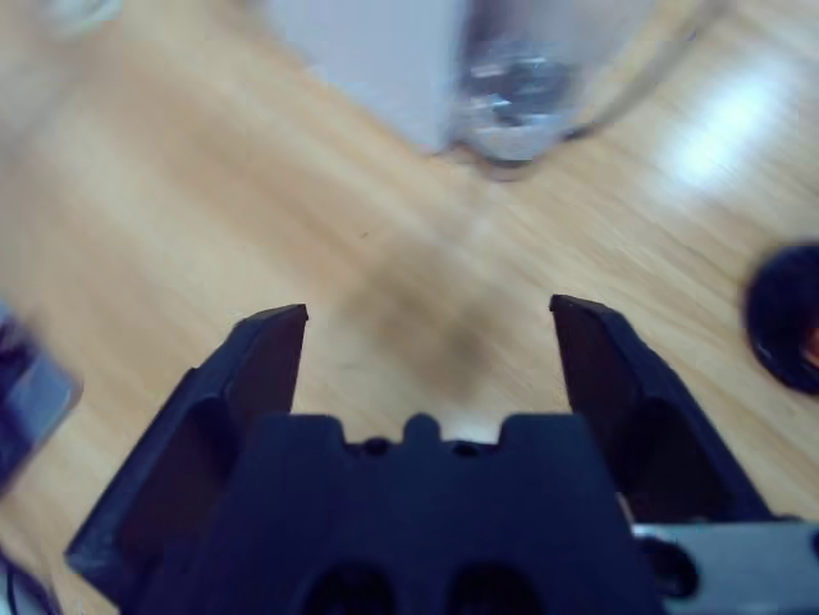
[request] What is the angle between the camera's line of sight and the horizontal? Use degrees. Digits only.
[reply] 76
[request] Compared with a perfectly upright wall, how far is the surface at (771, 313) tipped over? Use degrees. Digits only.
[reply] 81
